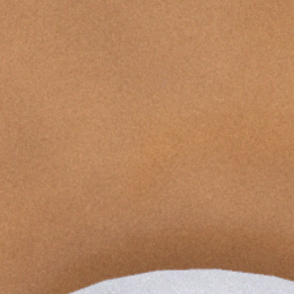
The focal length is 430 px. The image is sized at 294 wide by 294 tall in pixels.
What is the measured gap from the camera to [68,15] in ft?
0.545

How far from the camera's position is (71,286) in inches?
7.79

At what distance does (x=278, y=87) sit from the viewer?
152mm

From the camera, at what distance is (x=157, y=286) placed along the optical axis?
0.543ft
